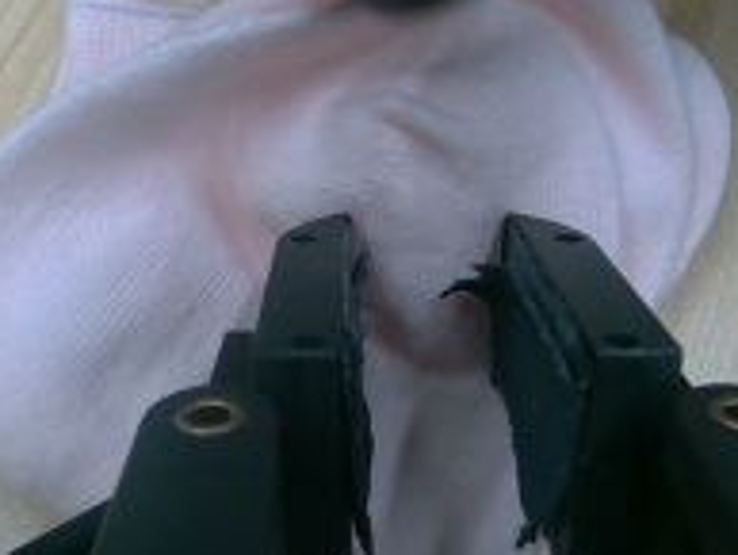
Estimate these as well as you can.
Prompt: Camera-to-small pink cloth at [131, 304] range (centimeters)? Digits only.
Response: 9.7

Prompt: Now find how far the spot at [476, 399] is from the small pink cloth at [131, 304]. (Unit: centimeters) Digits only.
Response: 4.3

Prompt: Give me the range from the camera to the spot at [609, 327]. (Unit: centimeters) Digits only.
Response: 7.3

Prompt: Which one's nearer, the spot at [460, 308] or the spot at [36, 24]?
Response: spot at [460, 308]

